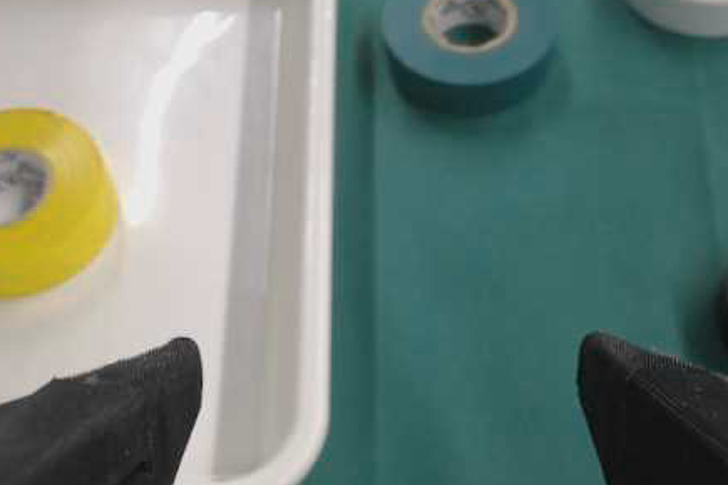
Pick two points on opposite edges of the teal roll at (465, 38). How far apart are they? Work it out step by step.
Real span: about 6.8 cm
Edges: (390, 56), (554, 19)
Span in pixels = sqrt((554 - 390)^2 + (56 - 19)^2) = 168 px
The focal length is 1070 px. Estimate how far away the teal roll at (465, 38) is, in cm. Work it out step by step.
Distance = focal length * real span / span in pixels = 1070 * 6.8 / 168 = 43.3 cm
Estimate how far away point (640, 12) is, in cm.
44.8
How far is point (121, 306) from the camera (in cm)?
38.7
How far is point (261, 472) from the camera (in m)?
0.31
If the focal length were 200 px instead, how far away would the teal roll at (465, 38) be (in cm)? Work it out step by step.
Distance = focal length * real span / span in pixels = 200 * 6.8 / 168 = 8.1 cm
